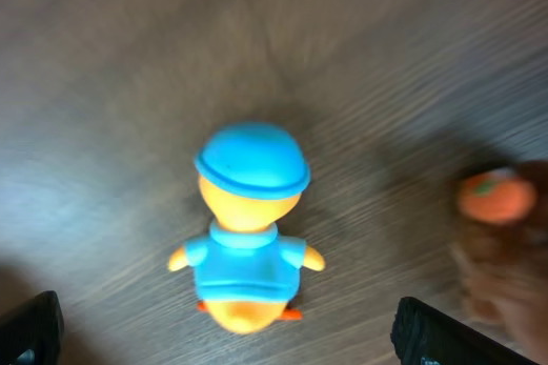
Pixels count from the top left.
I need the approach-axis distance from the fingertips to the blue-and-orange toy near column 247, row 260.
2.4 inches
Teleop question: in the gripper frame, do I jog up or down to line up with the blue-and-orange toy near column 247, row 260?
down
